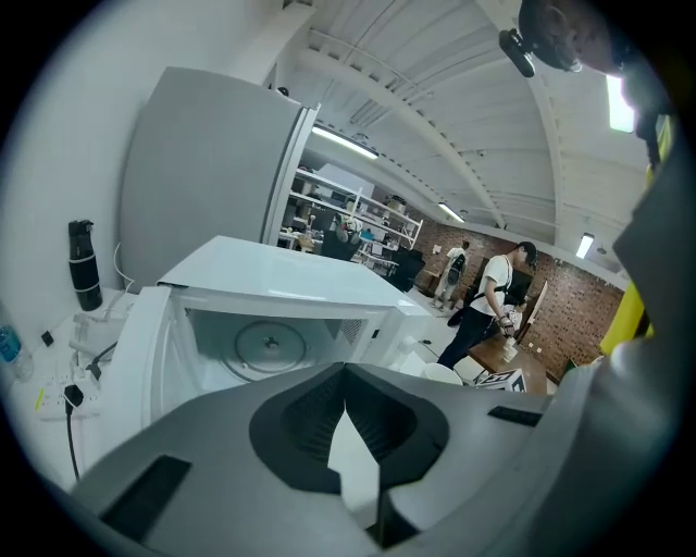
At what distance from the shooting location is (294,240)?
2.465 m

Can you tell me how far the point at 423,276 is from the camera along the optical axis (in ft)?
14.730

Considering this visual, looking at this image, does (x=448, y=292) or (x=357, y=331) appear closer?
(x=357, y=331)

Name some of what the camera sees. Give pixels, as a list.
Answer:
- brick wall (560, 313)

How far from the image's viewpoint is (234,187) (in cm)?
40.2

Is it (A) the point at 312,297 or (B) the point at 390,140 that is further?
(B) the point at 390,140

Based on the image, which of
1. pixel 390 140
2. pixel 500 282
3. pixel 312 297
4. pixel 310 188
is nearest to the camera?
pixel 312 297

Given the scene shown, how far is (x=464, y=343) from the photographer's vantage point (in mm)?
1341

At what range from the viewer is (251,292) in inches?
7.13

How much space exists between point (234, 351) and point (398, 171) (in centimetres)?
425.6

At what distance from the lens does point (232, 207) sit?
423 millimetres

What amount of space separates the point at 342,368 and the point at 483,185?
13.103 ft

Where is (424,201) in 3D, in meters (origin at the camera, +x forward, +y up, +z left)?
(4.204, 2.199, -2.202)

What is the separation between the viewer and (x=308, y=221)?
2.588 meters

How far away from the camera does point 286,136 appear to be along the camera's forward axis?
41.0 centimetres

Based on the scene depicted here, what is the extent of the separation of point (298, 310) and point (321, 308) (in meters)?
0.033

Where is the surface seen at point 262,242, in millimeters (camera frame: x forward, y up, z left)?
(519, 125, 292)

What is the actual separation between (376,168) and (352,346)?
167.85 inches
